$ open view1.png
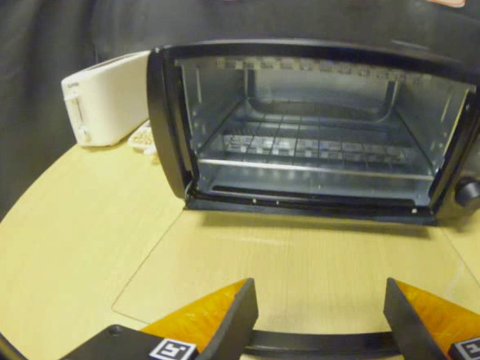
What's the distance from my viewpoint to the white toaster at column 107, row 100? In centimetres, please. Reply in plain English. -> The distance from the camera to the white toaster at column 107, row 100 is 41.0cm.
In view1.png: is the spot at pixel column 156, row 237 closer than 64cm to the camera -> Yes.
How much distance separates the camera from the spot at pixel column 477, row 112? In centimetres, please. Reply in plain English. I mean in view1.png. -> The image puts the spot at pixel column 477, row 112 at a depth of 12.9cm.
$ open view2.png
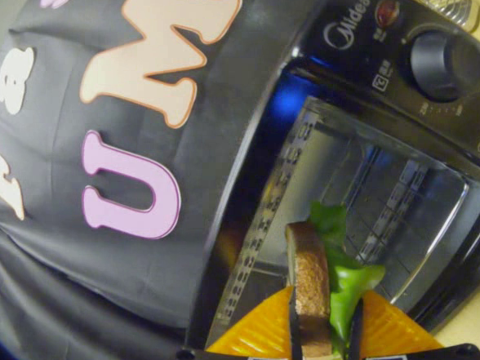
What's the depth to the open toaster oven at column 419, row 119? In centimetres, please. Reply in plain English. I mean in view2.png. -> The estimated depth of the open toaster oven at column 419, row 119 from the camera is 9.0cm.
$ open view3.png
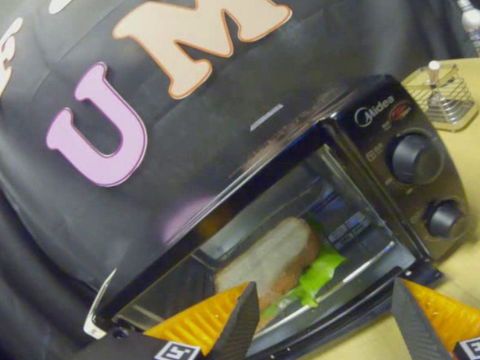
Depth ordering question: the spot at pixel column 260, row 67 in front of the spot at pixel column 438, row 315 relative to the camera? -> No.
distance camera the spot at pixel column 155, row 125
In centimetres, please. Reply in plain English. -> From the viewpoint of this photo, the spot at pixel column 155, row 125 is 60.3cm away.
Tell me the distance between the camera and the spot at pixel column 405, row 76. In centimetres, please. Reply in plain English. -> Seen from the camera, the spot at pixel column 405, row 76 lies at a depth of 57.6cm.
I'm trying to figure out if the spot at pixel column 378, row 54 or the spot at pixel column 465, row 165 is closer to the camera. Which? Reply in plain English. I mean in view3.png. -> When the spot at pixel column 378, row 54 and the spot at pixel column 465, row 165 are compared by distance to the camera, the closer is the spot at pixel column 465, row 165.
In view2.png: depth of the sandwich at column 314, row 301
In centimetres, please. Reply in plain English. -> In camera coordinates, the sandwich at column 314, row 301 has a depth of 9.8cm.
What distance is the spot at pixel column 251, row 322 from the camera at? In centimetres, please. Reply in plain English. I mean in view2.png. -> The depth of the spot at pixel column 251, row 322 is 9.6cm.
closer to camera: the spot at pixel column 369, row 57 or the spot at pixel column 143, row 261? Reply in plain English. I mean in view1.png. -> Depth-wise, of the spot at pixel column 369, row 57 and the spot at pixel column 143, row 261, the nearer is the spot at pixel column 369, row 57.
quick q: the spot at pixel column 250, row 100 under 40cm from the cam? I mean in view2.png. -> No.
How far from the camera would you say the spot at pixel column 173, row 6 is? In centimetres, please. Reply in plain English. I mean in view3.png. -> The range from the camera to the spot at pixel column 173, row 6 is 49.3cm.
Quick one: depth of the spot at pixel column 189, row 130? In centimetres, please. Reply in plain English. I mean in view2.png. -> From the lens, the spot at pixel column 189, row 130 is about 57.2cm away.
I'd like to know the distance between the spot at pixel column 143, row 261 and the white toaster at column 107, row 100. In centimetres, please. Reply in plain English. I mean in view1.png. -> The estimated distance from the white toaster at column 107, row 100 to the spot at pixel column 143, row 261 is 32.9cm.
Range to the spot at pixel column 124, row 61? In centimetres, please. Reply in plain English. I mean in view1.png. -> The depth of the spot at pixel column 124, row 61 is 40.6cm.
